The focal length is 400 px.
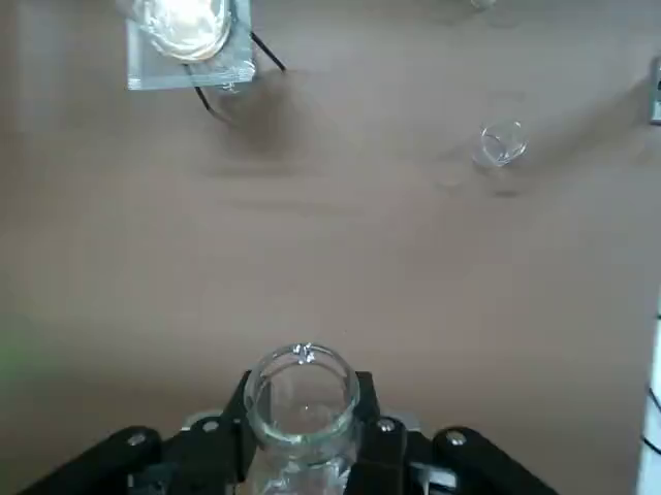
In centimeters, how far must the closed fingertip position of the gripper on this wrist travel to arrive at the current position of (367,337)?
38.3

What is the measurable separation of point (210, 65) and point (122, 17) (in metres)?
0.246

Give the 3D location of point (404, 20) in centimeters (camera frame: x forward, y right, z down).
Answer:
(50.2, 9.2, -29.0)

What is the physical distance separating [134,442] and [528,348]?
1.709 ft

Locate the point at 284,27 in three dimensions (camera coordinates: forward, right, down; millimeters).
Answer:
(513, -61, -287)

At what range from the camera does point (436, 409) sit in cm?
52.8

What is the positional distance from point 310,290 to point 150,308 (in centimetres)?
22.4

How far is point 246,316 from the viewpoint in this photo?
539 millimetres

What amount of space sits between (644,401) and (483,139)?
1.292 ft

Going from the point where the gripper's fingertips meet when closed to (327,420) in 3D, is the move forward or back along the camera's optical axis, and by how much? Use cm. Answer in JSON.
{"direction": "back", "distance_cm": 2.4}

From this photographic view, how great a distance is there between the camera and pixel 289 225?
528mm

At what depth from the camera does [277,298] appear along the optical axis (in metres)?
0.535

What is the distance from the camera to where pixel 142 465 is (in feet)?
0.317

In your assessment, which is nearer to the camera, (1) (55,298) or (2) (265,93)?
(2) (265,93)

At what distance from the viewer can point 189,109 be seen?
52.9 centimetres

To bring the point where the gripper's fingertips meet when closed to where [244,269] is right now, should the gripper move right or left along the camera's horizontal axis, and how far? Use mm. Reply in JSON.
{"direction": "left", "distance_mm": 109}

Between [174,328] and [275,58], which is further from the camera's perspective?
[174,328]

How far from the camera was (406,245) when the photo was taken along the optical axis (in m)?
0.518

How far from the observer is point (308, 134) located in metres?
0.519

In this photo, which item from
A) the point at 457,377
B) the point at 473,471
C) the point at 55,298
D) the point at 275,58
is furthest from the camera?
the point at 55,298

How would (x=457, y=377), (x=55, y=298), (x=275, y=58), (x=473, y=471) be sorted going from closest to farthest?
(x=473, y=471), (x=275, y=58), (x=457, y=377), (x=55, y=298)

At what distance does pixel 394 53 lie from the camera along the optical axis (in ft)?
1.659

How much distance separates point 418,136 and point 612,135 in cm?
23.9

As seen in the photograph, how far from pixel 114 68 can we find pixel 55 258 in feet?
0.897

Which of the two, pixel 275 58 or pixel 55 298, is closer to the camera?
pixel 275 58

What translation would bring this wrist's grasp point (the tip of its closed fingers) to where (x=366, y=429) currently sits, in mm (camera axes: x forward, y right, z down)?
(-50, 18, -7)

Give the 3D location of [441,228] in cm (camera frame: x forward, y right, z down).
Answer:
(51.4, 14.1, -2.7)
